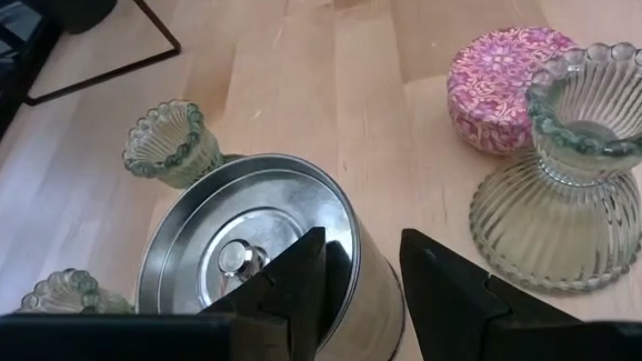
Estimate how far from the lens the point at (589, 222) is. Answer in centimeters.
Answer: about 13.4cm
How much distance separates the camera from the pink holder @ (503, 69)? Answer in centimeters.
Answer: about 16.1cm
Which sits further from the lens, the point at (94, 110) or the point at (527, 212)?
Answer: the point at (94, 110)
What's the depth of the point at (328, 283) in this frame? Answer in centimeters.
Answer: about 9.6cm
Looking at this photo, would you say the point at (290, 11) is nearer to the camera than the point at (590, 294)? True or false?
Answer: false
